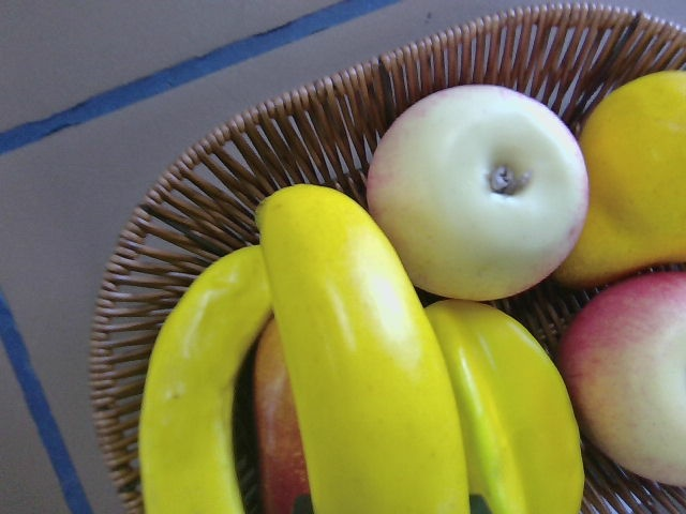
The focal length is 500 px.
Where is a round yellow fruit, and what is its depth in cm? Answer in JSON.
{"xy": [632, 141], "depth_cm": 18.3}
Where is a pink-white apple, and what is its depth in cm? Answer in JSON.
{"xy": [623, 347], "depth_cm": 19.2}
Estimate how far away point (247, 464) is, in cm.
16.2
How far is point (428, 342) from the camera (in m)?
0.123
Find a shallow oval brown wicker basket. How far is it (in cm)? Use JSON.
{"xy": [565, 56], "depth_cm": 21.0}
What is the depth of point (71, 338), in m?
0.263
